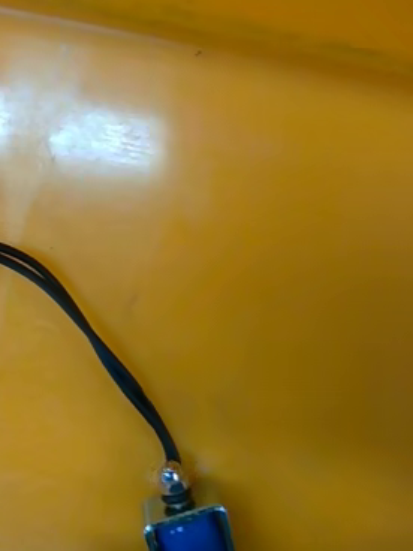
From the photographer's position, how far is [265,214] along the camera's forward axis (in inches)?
4.54

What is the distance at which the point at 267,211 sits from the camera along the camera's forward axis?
115 millimetres

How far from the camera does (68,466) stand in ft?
0.388

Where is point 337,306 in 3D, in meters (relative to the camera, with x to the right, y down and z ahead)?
(0.026, 0.006, 0.117)

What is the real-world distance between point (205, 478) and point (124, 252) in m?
0.049

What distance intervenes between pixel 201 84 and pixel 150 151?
1.6cm

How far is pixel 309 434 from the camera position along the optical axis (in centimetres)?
11.9

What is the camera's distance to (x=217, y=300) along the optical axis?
11.6cm

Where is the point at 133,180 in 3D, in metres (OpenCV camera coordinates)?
(-0.014, -0.018, 0.114)

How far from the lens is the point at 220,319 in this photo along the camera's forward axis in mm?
117

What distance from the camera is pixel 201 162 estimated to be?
11.4 centimetres

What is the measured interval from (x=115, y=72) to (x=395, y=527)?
108 mm

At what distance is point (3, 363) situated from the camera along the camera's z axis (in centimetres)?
11.7

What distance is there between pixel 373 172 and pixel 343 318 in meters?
0.029

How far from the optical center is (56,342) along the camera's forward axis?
0.382 ft

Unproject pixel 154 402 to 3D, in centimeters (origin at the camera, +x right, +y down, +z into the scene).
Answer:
(-1.0, 2.6, 11.8)

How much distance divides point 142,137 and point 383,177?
0.047 metres

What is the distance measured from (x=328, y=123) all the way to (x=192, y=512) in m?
0.077
